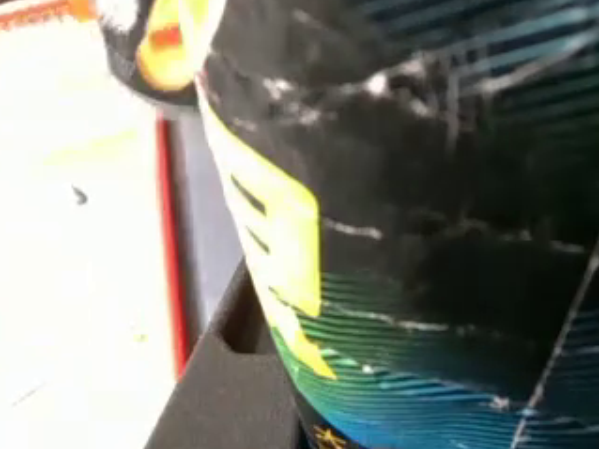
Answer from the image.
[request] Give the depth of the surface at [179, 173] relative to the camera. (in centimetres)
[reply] 31.2
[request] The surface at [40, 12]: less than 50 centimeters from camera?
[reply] no
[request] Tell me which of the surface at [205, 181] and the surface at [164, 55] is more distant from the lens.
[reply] surface at [205, 181]
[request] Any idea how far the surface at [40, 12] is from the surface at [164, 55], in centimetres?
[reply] 61.4
